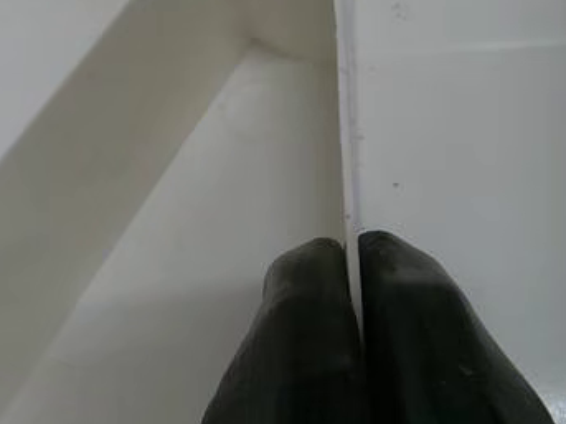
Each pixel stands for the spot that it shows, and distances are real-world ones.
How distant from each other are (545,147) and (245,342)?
75 mm

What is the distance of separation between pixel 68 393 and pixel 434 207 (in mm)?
77

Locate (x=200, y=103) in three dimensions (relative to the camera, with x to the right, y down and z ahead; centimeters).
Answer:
(-1.7, -2.2, 13.6)

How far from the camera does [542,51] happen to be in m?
0.131

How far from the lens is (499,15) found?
0.445 ft

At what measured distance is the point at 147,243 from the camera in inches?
5.24

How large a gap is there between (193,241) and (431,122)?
5.2cm

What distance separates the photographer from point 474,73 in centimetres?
13.2

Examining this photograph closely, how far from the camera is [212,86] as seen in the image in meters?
0.137

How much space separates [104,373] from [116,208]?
3.2 cm

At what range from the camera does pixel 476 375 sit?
6.3cm

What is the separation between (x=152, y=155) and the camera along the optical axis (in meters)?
0.132

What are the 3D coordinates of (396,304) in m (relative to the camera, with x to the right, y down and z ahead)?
(0.012, 0.010, 0.072)

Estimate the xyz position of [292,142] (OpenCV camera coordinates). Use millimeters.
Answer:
(2, -14, 134)

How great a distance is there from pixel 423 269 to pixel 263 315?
20 mm

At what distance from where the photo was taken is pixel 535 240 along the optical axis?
12.0cm

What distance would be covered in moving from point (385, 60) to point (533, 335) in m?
0.060

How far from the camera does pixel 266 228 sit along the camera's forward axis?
131mm
